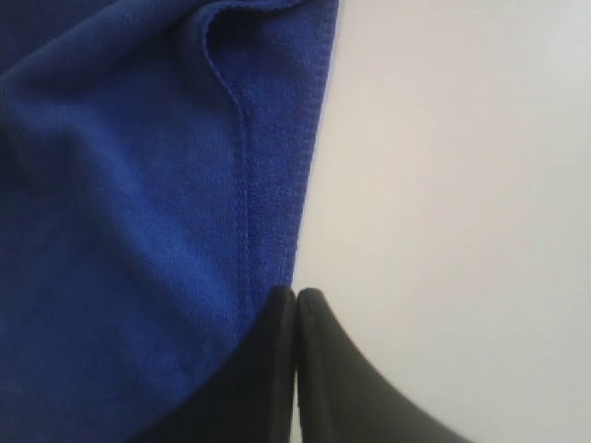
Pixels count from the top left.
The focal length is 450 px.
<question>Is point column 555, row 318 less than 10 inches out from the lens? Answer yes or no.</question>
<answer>yes</answer>
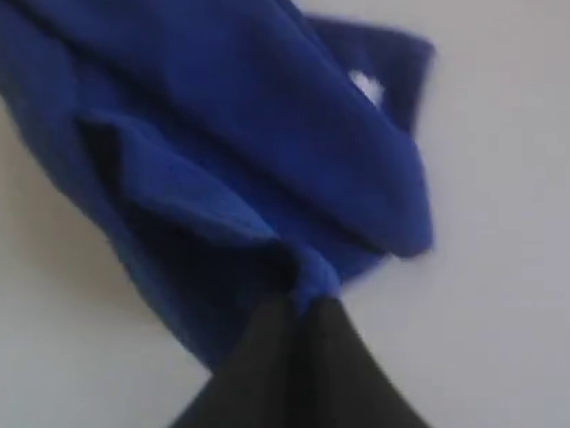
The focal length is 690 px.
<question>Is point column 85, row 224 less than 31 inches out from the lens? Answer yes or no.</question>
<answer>yes</answer>
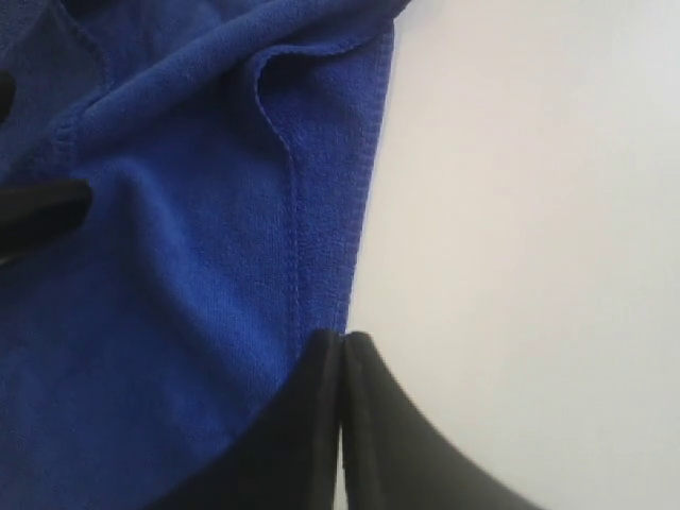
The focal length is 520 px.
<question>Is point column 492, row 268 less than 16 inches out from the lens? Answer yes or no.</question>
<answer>yes</answer>
